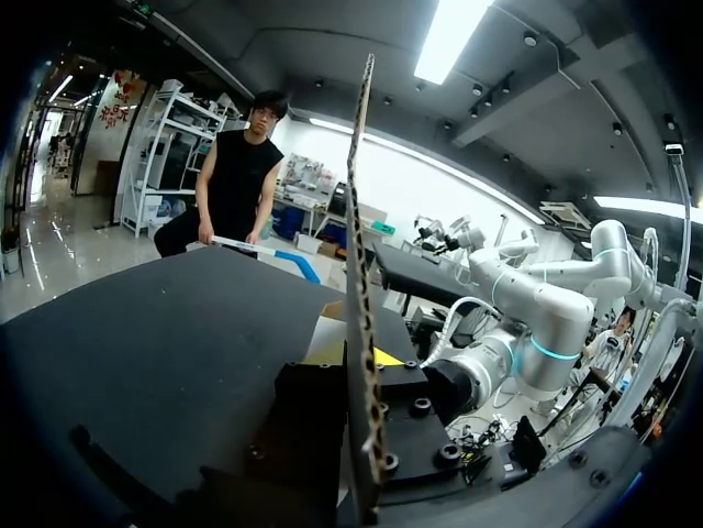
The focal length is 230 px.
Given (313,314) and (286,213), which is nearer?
(313,314)

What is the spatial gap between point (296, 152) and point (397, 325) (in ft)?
16.543

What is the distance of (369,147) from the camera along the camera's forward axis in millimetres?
4637

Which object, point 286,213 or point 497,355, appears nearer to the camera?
point 497,355

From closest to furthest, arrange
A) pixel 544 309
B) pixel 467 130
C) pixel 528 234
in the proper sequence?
pixel 544 309
pixel 528 234
pixel 467 130

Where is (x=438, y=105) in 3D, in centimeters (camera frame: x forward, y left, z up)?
(325.4, -150.7, 271.0)

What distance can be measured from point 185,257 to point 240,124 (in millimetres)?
3831

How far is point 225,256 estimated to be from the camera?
0.639m

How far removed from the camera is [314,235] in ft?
14.744

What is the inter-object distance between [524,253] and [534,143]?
11.017 feet

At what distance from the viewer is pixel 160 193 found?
201.9cm

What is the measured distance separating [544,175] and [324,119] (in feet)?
16.553

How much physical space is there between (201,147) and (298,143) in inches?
94.52

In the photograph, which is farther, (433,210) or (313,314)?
(433,210)

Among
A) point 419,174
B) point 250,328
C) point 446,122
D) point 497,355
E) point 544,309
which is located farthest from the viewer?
point 419,174

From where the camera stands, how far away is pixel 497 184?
4248 mm

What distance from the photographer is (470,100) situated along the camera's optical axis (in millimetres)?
2658

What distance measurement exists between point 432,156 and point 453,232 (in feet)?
9.719

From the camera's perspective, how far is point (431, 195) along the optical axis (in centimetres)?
478.3

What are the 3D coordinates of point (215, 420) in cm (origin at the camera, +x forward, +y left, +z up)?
(17.9, 15.5, -18.3)

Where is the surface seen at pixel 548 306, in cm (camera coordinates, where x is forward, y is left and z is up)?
(24.1, -28.0, -6.9)

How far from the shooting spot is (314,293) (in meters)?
0.643

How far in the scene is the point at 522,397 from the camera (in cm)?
153.2
